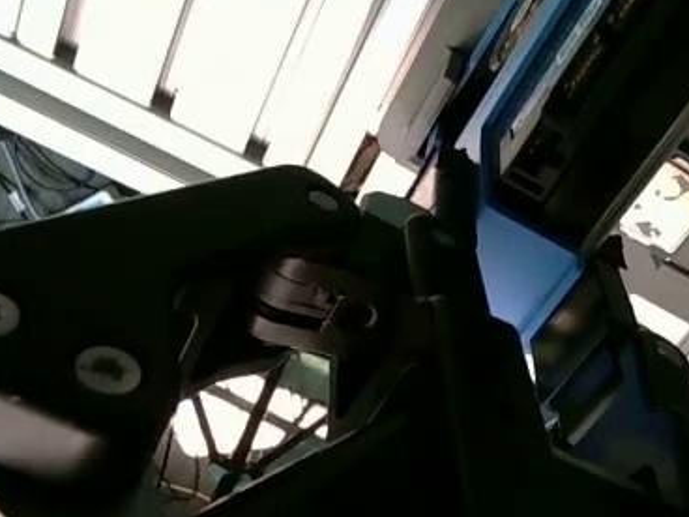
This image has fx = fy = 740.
Find which of the point at column 377, row 135 and the point at column 176, row 317 lies farther from the camera.
The point at column 377, row 135, by depth.
Compute the depth of the point at column 409, row 147 in camera coordinates. A rough figure will do.
Somewhere near 28 centimeters.
depth of the point at column 143, row 343
A rough figure will do.
Its depth is about 8 centimeters.
i need the depth for the point at column 671, row 480
A rough figure will do.
I'd say 9 centimeters.
